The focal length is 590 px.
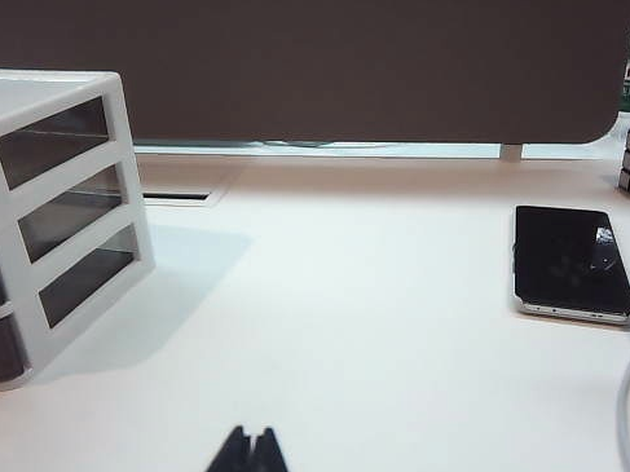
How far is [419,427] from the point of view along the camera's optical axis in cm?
31.9

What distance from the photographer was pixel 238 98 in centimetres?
67.3

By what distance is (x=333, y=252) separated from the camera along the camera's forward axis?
49.6 centimetres

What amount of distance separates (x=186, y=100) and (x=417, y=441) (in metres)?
0.504

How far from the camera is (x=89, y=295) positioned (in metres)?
0.420

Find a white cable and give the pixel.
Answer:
[624,409]

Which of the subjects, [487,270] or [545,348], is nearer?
[545,348]

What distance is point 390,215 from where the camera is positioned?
0.558 m

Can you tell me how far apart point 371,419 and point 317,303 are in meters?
0.119

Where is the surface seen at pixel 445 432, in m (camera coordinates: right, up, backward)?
(0.069, -0.104, -0.315)

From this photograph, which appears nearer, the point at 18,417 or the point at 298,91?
the point at 18,417

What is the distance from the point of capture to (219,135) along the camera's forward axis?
70.2 cm

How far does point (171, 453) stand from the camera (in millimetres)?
310

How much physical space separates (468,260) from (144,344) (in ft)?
0.845

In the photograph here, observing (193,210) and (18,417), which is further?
(193,210)

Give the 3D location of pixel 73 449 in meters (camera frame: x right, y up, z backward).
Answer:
(-0.128, -0.113, -0.314)

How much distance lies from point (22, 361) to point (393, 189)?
38.4 centimetres

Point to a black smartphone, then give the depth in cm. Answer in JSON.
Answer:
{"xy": [572, 261], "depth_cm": 44.7}

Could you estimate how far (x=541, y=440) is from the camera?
308 mm
